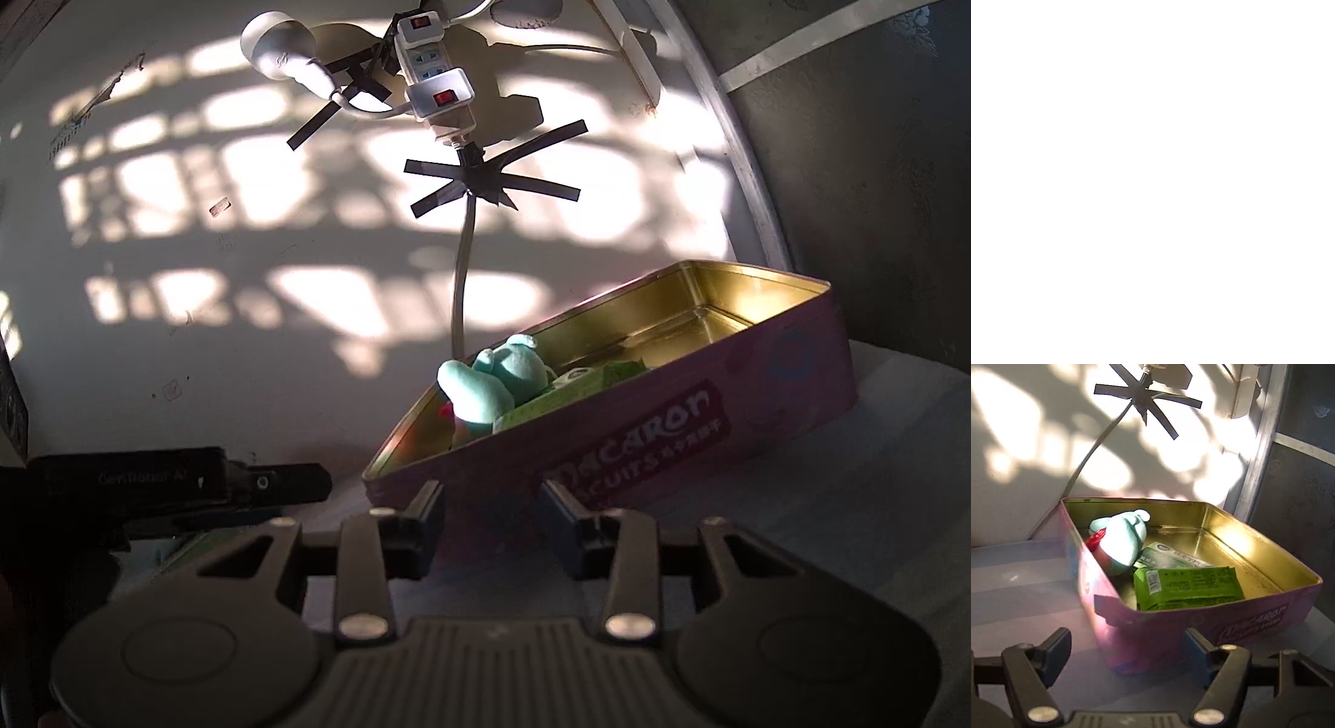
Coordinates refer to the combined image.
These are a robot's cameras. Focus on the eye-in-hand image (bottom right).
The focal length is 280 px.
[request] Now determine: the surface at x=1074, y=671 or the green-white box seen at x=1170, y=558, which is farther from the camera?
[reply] The green-white box seen at x=1170, y=558
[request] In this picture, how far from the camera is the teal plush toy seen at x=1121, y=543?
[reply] 32.7 cm
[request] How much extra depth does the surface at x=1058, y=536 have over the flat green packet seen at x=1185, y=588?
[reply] 14.3 cm
